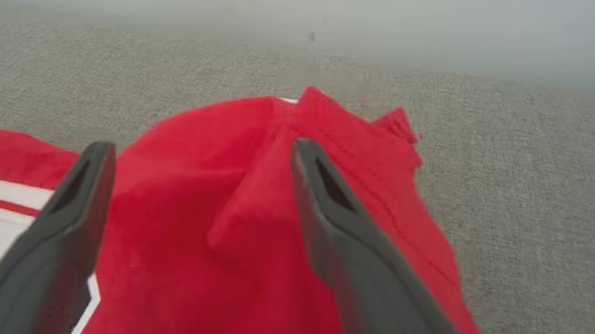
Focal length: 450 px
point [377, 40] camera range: 42.0 cm
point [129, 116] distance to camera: 22.1 cm
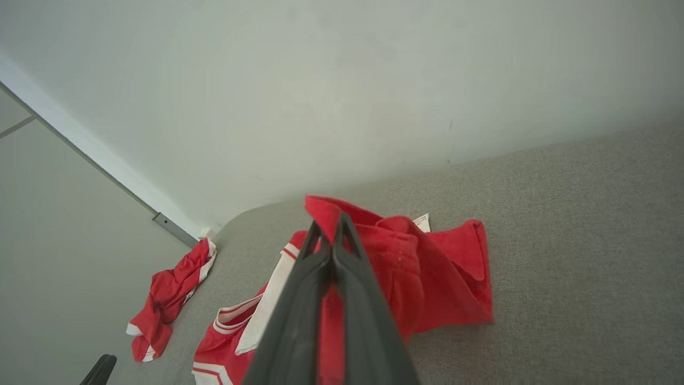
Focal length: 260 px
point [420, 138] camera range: 52.2 cm
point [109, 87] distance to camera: 70.8 cm
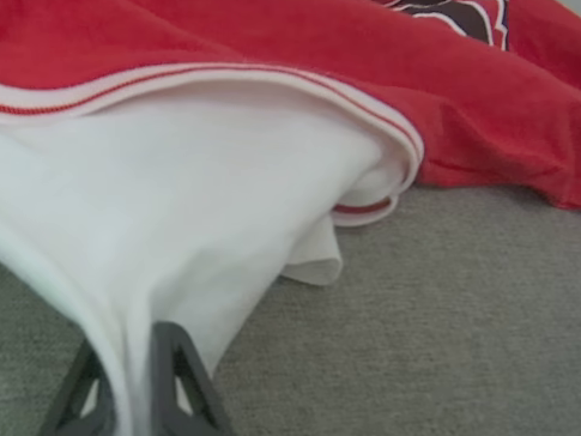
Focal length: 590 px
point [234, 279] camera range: 12.2 cm
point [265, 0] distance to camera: 19.2 cm
